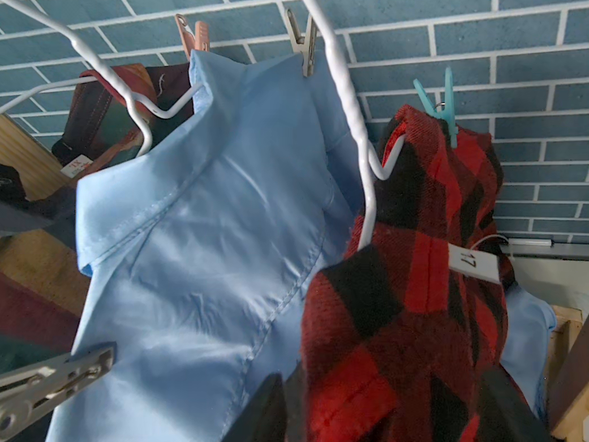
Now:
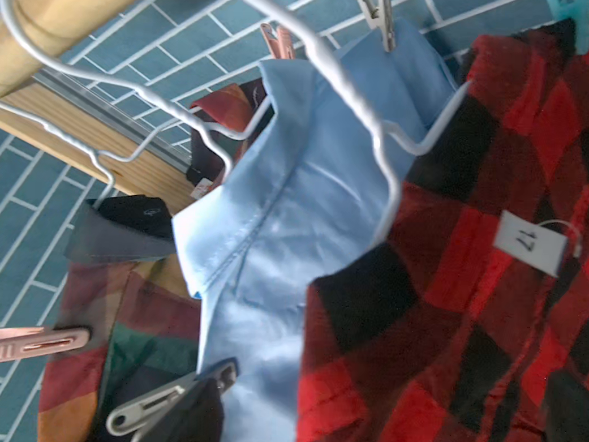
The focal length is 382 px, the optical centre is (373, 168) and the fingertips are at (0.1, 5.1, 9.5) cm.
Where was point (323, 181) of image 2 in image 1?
[237, 177]
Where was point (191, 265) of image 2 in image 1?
[89, 233]
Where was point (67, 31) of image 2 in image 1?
out of view
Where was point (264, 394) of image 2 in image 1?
[139, 385]
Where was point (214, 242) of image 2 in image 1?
[121, 213]
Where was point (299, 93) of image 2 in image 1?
[227, 89]
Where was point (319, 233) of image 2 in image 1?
[225, 225]
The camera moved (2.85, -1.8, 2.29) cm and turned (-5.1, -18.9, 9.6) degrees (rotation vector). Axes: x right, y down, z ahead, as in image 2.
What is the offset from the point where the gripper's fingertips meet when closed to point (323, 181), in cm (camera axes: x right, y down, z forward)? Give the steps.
In image 1: (237, 177)
Lens distortion: small
Without the rotation = (237, 177) rotated by (5.1, 18.9, -9.6) degrees = (368, 154)
Shift in x = 368 − 323 = 45 px
Pixels from centre = 368 − 373 = -5 px
Depth = (focal length × move right − pixels from centre × move ahead) / shift = (382 × 2.85 − (-5) × 2.29) / 45 = (1088.7 − (-11.45)) / 45 = 1100.15 / 45 = 24.4 cm
Right of the camera = (x − centre x) × depth / focal length = (323 − 373) × 24.4 / 382 = -3.2 cm
Down from the camera = (y − centre y) × depth / focal length = (181 − 168) × 24.4 / 382 = 0.8 cm
Offset = (right, down, depth) − fingertips = (-3.2, 0.8, 24.4) − (0.1, 5.1, 9.5) = (-3.3, -4.3, 14.9) cm
Is that point where the fingertips would close? no
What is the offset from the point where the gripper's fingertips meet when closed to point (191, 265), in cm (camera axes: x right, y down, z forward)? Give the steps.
In image 1: (89, 233)
Lens distortion: small
Without the rotation = (89, 233) rotated by (5.1, 18.9, -9.6) degrees = (262, 220)
Shift in x = 262 − 191 = 71 px
Pixels from centre = 262 − 373 = -111 px
Depth = (focal length × move right − pixels from centre × move ahead) / shift = (382 × 2.85 − (-111) × 2.29) / 71 = (1088.7 − (-254.19)) / 71 = 1342.89 / 71 = 18.9 cm
Right of the camera ≈ -9.0 cm
Down from the camera ≈ 4.5 cm
Offset = (right, down, depth) − fingertips = (-9.0, 4.5, 18.9) − (0.1, 5.1, 9.5) = (-9.1, -0.6, 9.4) cm
Is that point where the fingertips would close? no
